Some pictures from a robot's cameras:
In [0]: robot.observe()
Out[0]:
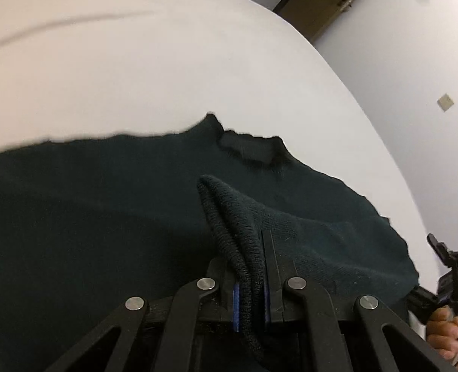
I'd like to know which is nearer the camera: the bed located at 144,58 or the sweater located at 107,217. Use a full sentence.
Looking at the bed located at 144,58 and the sweater located at 107,217, what sits nearer the lens is the sweater.

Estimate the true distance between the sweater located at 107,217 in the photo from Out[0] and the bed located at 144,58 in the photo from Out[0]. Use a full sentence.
A straight line from the sweater located at 107,217 in the photo from Out[0] to the bed located at 144,58 in the photo from Out[0] would be 8.3 inches long.

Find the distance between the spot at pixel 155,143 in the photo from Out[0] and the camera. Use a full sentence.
Looking through the camera, the spot at pixel 155,143 in the photo from Out[0] is about 7.2 inches away.

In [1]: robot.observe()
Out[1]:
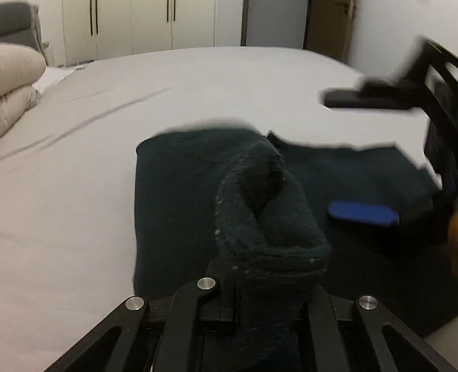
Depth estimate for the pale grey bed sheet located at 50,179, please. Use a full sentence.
The range from the camera to the pale grey bed sheet located at 50,179 is 10.5 inches.

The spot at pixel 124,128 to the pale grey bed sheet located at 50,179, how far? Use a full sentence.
From the spot at pixel 124,128 to the pale grey bed sheet located at 50,179 it is 6.2 inches.

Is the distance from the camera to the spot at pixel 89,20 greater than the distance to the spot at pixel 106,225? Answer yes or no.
Yes

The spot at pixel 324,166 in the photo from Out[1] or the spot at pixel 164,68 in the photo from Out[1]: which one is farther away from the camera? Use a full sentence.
Comparing how far the spot at pixel 324,166 in the photo from Out[1] and the spot at pixel 164,68 in the photo from Out[1] are from the camera, the farther is the spot at pixel 164,68 in the photo from Out[1].

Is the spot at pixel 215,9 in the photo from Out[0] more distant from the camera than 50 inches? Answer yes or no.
No

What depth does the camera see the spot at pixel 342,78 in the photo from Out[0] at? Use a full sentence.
Along the camera's viewing axis, the spot at pixel 342,78 in the photo from Out[0] is 66.3 inches out.

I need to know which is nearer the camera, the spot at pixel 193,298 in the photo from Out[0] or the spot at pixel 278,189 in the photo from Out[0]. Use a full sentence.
Depth-wise, of the spot at pixel 193,298 in the photo from Out[0] and the spot at pixel 278,189 in the photo from Out[0], the nearer is the spot at pixel 193,298 in the photo from Out[0].

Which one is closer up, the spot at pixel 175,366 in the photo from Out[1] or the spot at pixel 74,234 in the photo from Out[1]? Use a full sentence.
Of the two, the spot at pixel 175,366 in the photo from Out[1] and the spot at pixel 74,234 in the photo from Out[1], the one nearest the camera is the spot at pixel 175,366 in the photo from Out[1].

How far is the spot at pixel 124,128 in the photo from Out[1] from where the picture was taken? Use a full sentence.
The estimated depth of the spot at pixel 124,128 in the photo from Out[1] from the camera is 14.6 inches.

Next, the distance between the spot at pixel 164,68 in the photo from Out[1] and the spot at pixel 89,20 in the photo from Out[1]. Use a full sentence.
The spot at pixel 89,20 in the photo from Out[1] lies at a distance from the spot at pixel 164,68 in the photo from Out[1] of about 74.2 inches.

